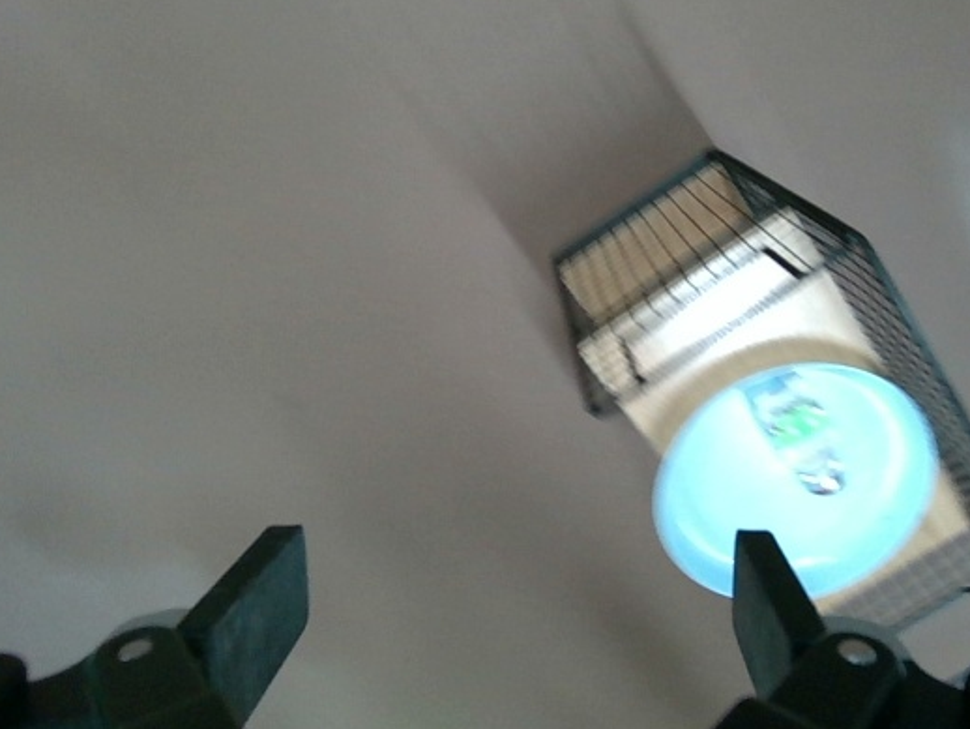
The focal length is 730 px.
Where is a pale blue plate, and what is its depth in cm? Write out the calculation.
Pixel: (723, 482)
Edges: (658, 477), (933, 482)
Span in the image = √((933 - 658)² + (482 - 477)²) = 275 px
Real span ≈ 19.1 cm
Distance from the camera = focal length · real span / span in the image = 730 · 19.1 / 275 = 50.7 cm
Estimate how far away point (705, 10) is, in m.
0.534
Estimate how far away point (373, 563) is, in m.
0.675
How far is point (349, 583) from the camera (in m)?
0.680
